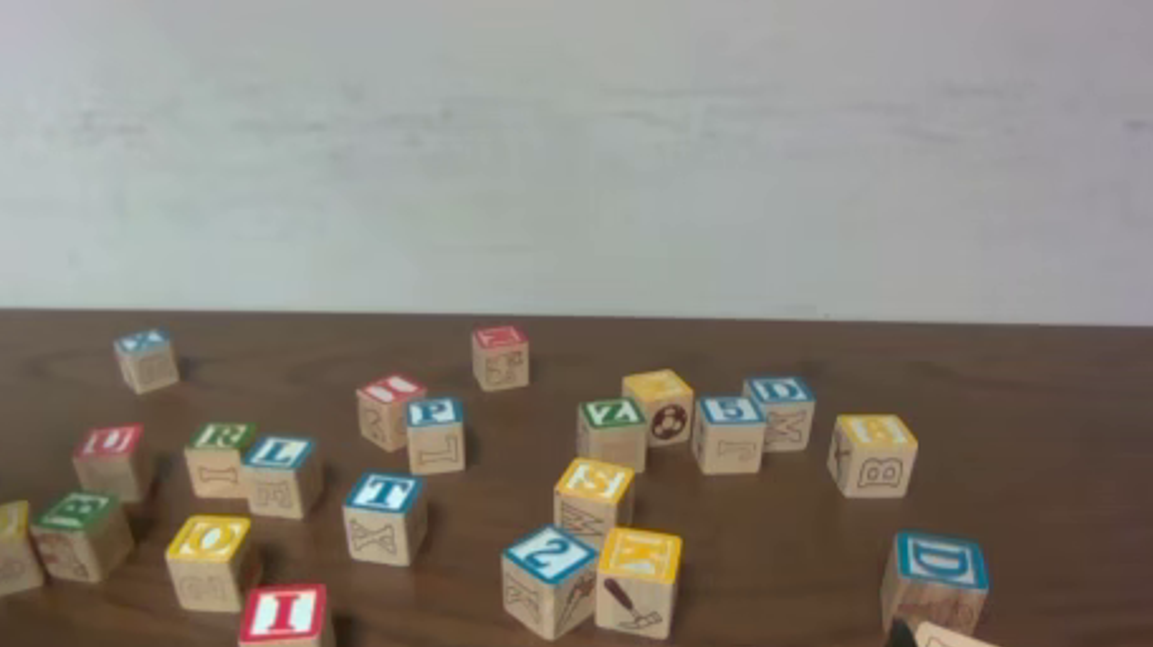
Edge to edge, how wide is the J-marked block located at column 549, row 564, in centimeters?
3.5 centimeters.
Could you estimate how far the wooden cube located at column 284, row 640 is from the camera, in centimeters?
29.6 centimeters.
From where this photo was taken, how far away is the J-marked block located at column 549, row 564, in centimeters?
32.3 centimeters.
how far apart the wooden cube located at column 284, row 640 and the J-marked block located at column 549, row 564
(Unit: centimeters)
10.5 centimeters.
